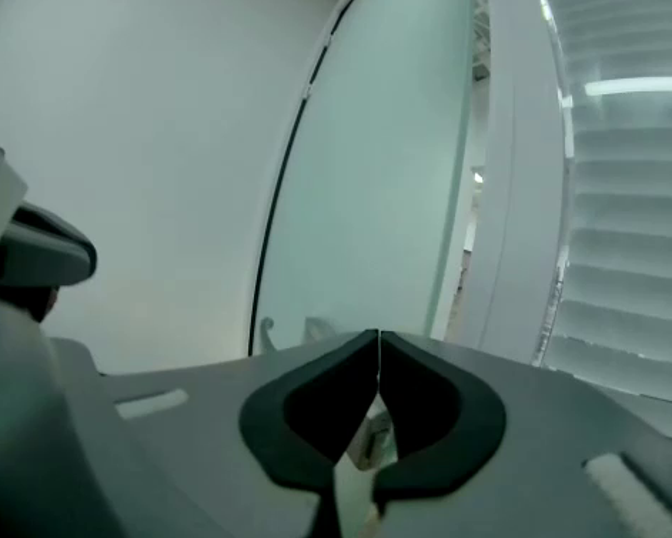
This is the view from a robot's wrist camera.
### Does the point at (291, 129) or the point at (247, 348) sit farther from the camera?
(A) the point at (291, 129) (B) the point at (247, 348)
(B) the point at (247, 348)

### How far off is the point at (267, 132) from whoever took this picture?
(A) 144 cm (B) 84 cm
(B) 84 cm

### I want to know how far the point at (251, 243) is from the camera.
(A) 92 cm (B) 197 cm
(A) 92 cm

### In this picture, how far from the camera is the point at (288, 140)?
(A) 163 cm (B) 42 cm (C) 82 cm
(C) 82 cm

